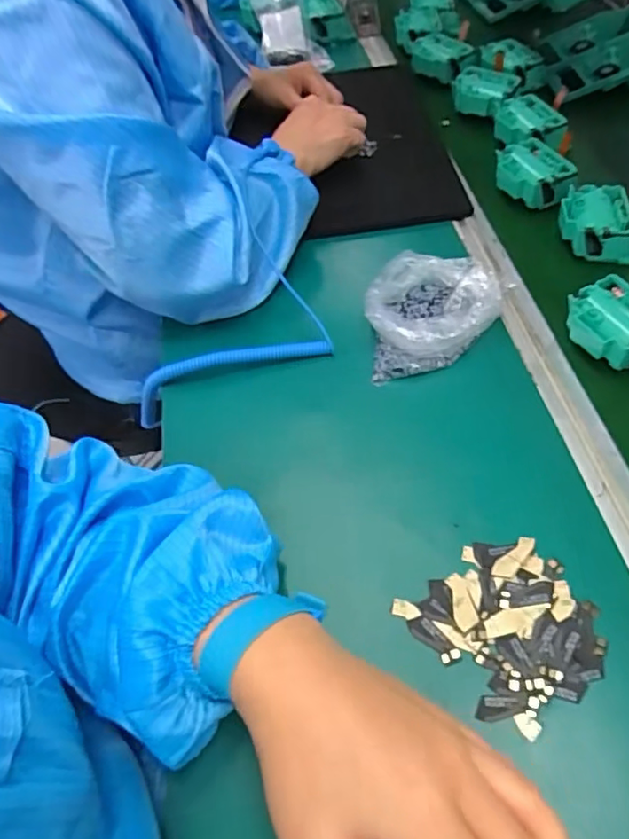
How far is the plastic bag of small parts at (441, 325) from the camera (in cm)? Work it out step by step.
Edge pixels: (364, 315), (500, 315)
True size ≈ 11.8 cm
Size in pixels = 500 − 364 = 136 px
Focal length ≈ 560 px
Distance from the camera = focal length × true size / size in pixels = 560 × 11.8 / 136 = 48.6 cm
